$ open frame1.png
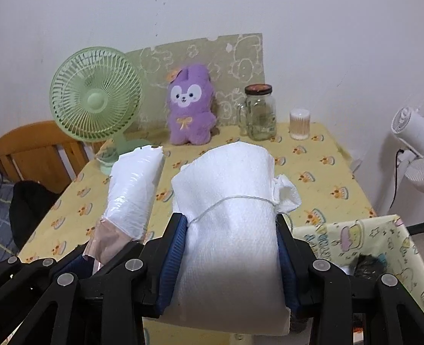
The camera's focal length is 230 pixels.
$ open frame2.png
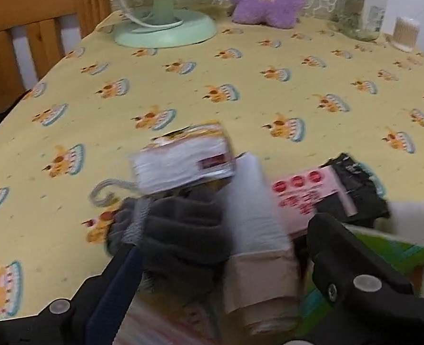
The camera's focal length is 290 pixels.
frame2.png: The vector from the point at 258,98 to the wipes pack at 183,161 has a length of 17.0 cm.
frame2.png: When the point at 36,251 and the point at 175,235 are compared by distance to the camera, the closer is the point at 175,235.
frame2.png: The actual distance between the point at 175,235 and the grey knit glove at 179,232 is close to 0.2 cm.
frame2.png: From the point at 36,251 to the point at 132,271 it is 10.4 cm.
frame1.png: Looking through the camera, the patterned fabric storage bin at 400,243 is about 19.2 cm away.
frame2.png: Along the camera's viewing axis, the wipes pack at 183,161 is 14.7 cm out.
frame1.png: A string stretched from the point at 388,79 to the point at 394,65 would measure 5.4 cm.
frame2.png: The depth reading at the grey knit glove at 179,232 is 13.3 cm.
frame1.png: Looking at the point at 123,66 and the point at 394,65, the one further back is the point at 394,65.
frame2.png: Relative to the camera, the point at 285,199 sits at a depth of 15.8 cm.
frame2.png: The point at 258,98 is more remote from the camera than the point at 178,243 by 15.8 cm.
